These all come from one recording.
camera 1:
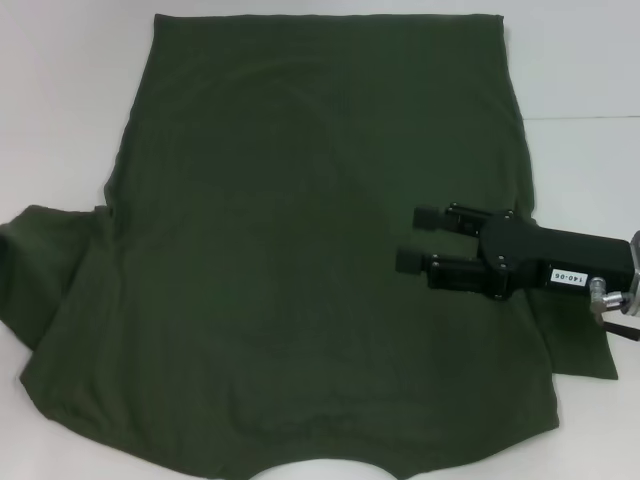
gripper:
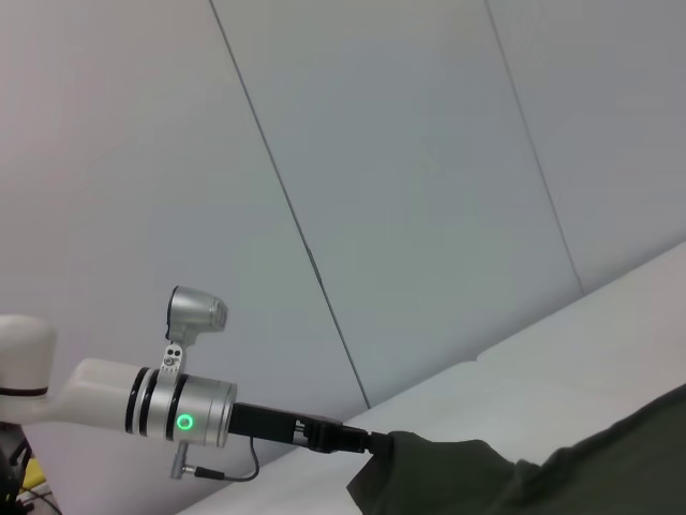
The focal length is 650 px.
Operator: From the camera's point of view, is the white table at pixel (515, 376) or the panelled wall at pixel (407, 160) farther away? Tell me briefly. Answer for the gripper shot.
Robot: The panelled wall, I'd say.
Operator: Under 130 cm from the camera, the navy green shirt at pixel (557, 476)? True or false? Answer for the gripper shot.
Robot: True.
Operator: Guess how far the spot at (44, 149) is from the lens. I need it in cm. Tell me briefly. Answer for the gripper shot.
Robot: 77.1 cm.
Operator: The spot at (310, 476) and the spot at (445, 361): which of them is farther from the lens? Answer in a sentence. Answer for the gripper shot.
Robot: The spot at (445, 361) lies farther out.
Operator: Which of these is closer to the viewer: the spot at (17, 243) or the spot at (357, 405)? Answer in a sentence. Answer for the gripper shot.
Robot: It's the spot at (17, 243).
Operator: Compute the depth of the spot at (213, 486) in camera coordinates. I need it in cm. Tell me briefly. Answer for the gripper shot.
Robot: 84.0 cm or so.
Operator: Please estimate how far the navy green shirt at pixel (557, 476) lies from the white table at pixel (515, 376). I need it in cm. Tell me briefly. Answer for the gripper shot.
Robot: About 27.1 cm.
